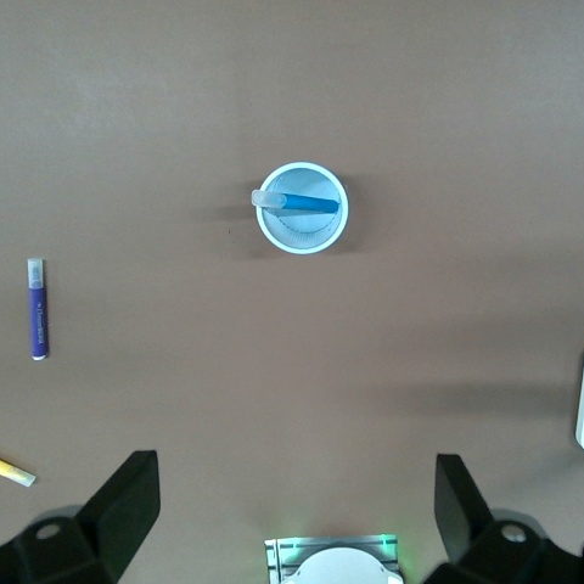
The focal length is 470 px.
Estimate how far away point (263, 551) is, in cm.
70.2
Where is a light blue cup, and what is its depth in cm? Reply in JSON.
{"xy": [296, 231], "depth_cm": 55.7}
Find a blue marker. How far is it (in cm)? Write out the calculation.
Location: (39, 316)
Edge pixels: (35, 258), (40, 359)
Size in pixels = sqrt((40 - 35)**2 + (359 - 258)**2) = 101 px
Actual size ~ 13.1 cm
Depth = focal length * actual size / size in pixels = 470 * 13.1 / 101 = 61.0 cm
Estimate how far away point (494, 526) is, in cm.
10.9
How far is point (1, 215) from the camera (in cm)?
55.6
